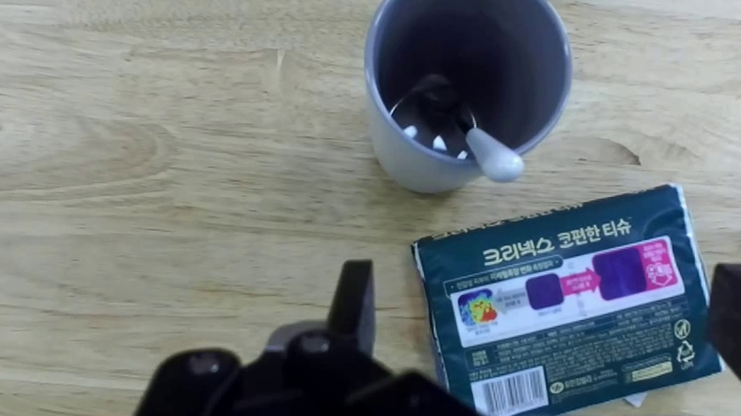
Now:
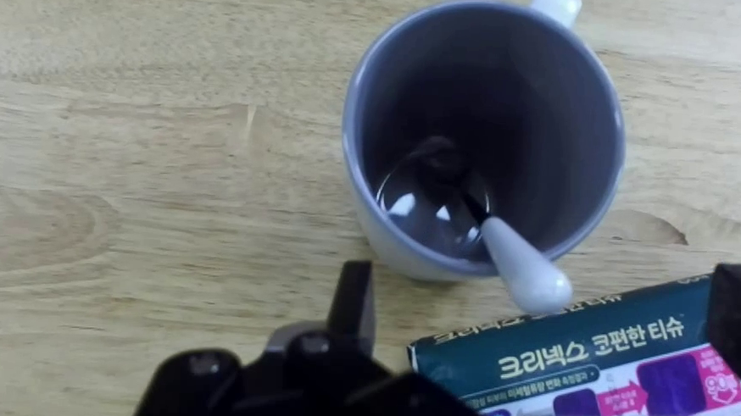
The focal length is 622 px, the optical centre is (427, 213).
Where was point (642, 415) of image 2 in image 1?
[595, 294]
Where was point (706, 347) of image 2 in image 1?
[649, 243]
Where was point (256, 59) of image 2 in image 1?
[283, 11]
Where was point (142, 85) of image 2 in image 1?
[189, 33]
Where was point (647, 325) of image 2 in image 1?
[601, 225]
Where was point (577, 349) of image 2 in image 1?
[545, 243]
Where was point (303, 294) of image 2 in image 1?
[326, 203]
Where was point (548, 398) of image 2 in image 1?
[522, 280]
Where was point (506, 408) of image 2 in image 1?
[489, 288]
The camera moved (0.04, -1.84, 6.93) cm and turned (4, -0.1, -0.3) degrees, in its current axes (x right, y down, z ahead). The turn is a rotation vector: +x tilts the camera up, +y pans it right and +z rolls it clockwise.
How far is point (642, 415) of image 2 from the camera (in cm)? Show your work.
Match in image 1: (595, 294)
Lens distortion: small
With the camera's turn undone = (595, 294) rotated by (-4, 0.1, 0.3) degrees = (598, 340)
Disparity in y = 340 − 415 = -75 px
Pixels from centre = 340 − 213 = 127 px
Depth = (focal length × move down − pixels from centre × move ahead) ÷ disparity = (622 × (-1.84) − 127 × 6.93) ÷ (-75) = (-1144.48 − 880.11) ÷ (-75) = -2024.59 ÷ (-75) = 27.0 cm
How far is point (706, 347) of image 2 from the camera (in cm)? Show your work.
Match in image 1: (649, 243)
Lens distortion: small
With the camera's turn undone = (649, 243) rotated by (-4, 0.1, 0.3) degrees = (651, 288)
Disparity in y = 288 − 347 = -59 px
Pixels from centre = 288 − 213 = 75 px
Depth = (focal length × move down − pixels from centre × move ahead) ÷ disparity = (622 × (-1.84) − 75 × 6.93) ÷ (-59) = (-1144.48 − 519.75) ÷ (-59) = -1664.23 ÷ (-59) = 28.2 cm
